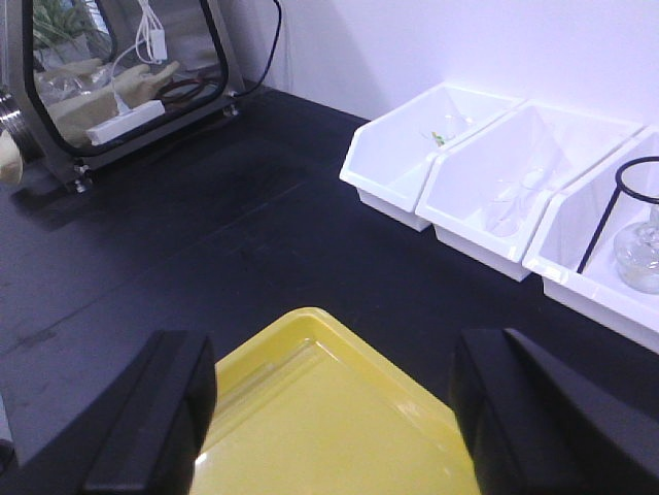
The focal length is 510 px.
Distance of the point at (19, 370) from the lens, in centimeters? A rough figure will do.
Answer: About 65 cm from the camera.
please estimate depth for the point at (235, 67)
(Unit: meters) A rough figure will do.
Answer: Estimated at 1.15 m.
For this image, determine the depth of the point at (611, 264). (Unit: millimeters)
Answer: That's 567 mm.
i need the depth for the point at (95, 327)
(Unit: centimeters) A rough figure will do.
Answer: Estimated at 69 cm.
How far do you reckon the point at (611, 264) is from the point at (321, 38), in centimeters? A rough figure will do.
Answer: ~70 cm
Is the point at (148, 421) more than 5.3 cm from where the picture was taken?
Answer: yes
